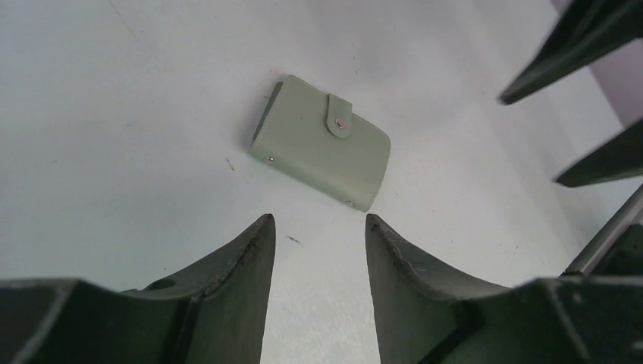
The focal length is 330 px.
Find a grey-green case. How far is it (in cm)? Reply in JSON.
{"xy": [315, 142], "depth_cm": 24.9}
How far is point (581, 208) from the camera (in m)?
0.41
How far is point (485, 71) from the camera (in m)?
0.41
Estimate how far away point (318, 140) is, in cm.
25.0
